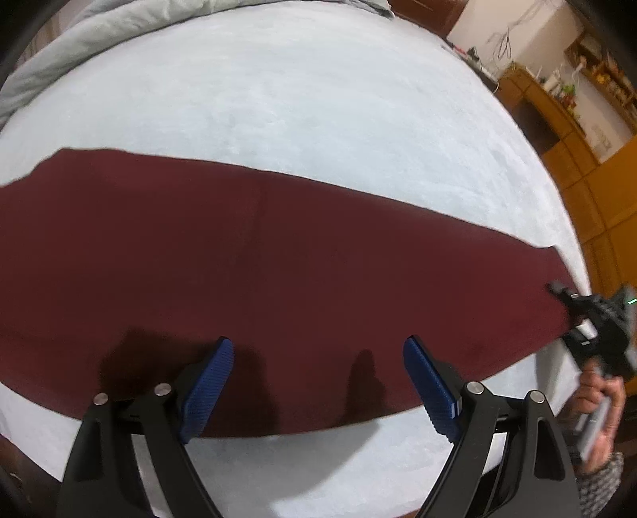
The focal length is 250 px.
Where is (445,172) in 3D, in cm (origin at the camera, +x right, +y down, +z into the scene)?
(14.3, -10.9, 23.3)

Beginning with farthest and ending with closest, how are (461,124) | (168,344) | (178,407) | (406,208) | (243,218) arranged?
(461,124)
(406,208)
(243,218)
(168,344)
(178,407)

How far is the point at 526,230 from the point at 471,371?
0.237m

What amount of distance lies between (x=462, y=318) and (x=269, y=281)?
14.6 cm

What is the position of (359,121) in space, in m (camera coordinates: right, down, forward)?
(0.045, -0.163, 0.231)

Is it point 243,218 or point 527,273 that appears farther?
point 527,273

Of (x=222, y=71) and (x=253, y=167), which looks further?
(x=222, y=71)

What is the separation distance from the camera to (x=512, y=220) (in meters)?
0.242

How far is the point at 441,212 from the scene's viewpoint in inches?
7.89

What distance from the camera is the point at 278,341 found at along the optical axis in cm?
12.7

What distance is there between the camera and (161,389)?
6.6 centimetres

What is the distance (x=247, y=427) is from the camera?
4.23 inches

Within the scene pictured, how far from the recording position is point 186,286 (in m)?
0.122

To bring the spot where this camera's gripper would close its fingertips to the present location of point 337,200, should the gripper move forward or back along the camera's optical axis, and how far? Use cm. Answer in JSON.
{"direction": "forward", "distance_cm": 3.8}

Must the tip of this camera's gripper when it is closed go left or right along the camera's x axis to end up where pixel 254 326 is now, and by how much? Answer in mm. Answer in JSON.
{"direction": "left", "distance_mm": 34}

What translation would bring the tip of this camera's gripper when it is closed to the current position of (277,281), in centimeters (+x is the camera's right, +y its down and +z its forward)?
(-2.3, -2.9, 0.7)

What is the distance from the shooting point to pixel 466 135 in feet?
0.968

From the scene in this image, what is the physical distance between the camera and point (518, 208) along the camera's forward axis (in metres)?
0.261

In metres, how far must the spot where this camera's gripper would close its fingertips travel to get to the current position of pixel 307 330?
0.006

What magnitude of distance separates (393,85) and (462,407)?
42.1cm

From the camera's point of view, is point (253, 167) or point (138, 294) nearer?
point (138, 294)

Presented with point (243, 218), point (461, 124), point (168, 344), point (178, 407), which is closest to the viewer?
point (178, 407)

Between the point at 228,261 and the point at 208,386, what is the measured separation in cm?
7.3

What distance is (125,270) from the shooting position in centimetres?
11.3

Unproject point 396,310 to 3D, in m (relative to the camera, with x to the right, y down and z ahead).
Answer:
(0.051, 0.026, 0.152)

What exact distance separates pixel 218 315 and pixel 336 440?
0.098 m

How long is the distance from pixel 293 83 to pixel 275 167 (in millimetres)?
160
